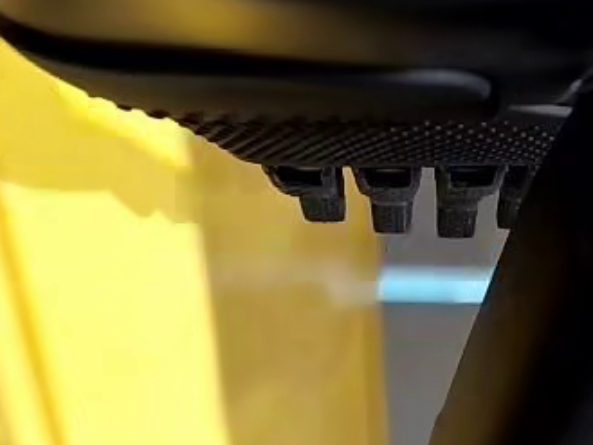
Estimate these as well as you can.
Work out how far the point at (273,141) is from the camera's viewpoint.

0.092m

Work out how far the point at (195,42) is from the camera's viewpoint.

0.061m

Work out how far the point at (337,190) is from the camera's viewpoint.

0.158m

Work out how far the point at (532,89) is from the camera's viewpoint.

0.055m

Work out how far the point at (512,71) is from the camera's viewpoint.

0.054m

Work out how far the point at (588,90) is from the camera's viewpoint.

0.056m

